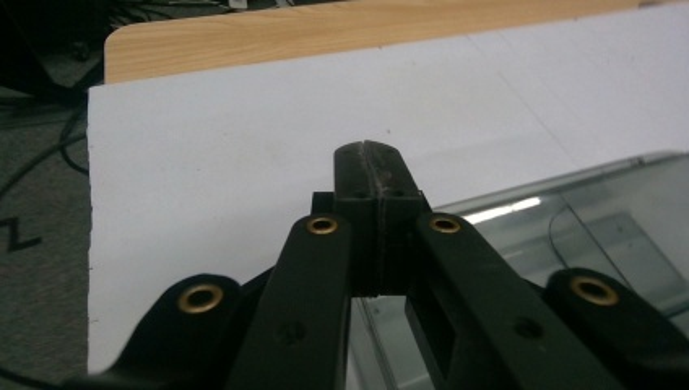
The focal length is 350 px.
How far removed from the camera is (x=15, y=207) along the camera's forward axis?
1016 millimetres

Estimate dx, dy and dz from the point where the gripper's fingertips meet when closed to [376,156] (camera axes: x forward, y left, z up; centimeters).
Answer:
(0.2, -0.5, 0.7)

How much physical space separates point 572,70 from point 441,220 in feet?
0.900

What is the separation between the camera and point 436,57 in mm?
274

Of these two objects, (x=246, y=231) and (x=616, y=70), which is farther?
(x=616, y=70)

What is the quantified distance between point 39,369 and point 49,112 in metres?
0.852

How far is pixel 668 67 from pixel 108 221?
1.386 ft

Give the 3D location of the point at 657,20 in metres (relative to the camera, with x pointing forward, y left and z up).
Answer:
(0.329, -0.293, 0.164)

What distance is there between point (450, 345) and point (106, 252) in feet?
0.560

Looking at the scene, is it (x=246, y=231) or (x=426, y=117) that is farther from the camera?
(x=426, y=117)

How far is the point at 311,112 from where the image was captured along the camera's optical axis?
232mm

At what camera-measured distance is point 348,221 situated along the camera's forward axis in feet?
0.286

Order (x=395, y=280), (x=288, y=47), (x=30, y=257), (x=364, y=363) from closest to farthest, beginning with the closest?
(x=395, y=280), (x=364, y=363), (x=288, y=47), (x=30, y=257)

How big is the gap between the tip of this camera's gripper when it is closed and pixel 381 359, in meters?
0.092

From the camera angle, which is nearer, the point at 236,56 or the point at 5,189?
the point at 236,56

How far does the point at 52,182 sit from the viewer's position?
1.067m

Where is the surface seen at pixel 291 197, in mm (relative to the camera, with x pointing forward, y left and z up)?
(196, 29, -1)

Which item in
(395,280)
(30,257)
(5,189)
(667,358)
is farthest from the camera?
(5,189)

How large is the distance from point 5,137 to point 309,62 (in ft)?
4.561

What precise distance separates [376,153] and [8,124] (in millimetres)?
1556

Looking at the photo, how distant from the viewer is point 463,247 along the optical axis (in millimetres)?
72

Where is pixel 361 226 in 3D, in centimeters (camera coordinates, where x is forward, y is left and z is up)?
(8.7, -0.4, -0.8)

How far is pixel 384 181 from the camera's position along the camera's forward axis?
0.095 meters

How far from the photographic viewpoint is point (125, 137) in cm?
21.0

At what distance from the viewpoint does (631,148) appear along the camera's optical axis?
0.780 ft

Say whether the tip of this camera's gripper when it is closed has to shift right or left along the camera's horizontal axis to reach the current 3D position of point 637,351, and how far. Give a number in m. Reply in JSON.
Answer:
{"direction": "right", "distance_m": 0.037}

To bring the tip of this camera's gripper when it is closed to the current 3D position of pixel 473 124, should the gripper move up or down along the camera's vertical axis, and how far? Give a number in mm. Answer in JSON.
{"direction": "up", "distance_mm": 43}
